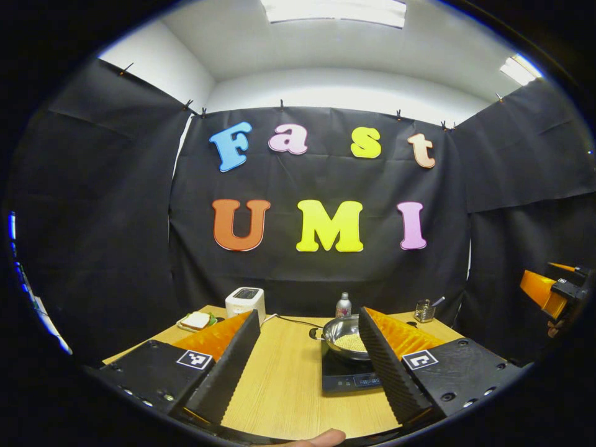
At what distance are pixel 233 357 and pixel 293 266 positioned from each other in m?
0.95

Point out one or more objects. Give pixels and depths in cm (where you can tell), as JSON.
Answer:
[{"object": "induction cooktop", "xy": [346, 377]}, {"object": "side handle", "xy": [313, 333]}, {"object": "utensil", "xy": [425, 310], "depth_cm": 67.5}, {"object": "sandwich", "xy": [196, 321], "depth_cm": 61.2}, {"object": "wooden table", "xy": [285, 385]}, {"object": "pot", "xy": [346, 335], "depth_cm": 51.0}]

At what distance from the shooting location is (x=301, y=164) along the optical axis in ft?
3.52

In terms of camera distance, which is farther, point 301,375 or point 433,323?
point 433,323

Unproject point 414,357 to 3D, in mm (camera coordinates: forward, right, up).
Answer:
(56, 49, -67)

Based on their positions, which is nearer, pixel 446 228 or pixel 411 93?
pixel 446 228

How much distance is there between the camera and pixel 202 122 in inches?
42.77

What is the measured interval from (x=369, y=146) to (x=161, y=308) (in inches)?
63.44

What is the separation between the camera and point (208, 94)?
5.281 ft

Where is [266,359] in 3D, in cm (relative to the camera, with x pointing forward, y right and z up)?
(47.0, -10.9, -47.3)

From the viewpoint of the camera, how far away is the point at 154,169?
849 mm

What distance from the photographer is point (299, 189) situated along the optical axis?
1.06m

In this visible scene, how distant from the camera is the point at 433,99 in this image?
115.7cm

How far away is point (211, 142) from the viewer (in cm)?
108.0

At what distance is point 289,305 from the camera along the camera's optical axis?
973mm

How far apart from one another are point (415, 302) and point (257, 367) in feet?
3.10

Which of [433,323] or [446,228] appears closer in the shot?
[433,323]

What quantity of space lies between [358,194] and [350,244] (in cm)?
32.1
